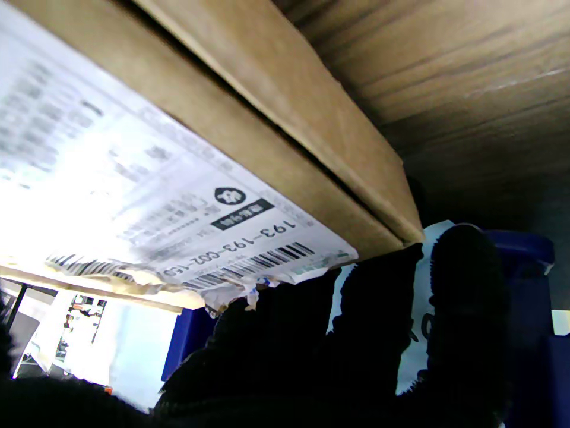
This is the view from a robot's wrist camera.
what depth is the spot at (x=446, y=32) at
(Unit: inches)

3.1 in.

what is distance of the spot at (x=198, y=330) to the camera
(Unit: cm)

20.9 cm.

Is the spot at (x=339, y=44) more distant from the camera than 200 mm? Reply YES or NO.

NO.

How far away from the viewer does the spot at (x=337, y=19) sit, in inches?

3.1 in.

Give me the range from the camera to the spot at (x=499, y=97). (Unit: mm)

93 mm.

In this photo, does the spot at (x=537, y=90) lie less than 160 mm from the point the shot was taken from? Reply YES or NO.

YES.

